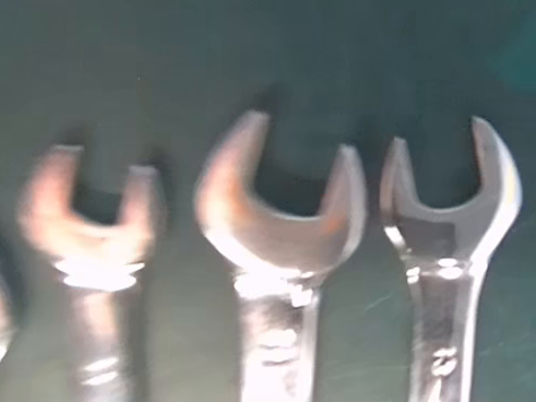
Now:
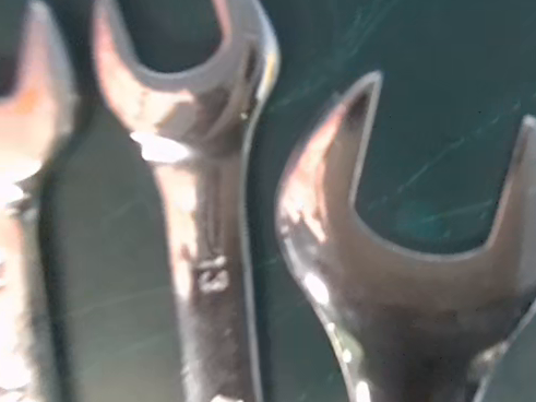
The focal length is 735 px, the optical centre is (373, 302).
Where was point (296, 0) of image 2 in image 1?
[534, 156]
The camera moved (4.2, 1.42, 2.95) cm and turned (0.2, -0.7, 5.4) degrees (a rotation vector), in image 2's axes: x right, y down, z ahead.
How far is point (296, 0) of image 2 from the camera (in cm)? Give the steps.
In image 1: (534, 156)
Lens distortion: small, but non-square pixels can throw off triangulation
Depth by eye ≈ 11.1 cm
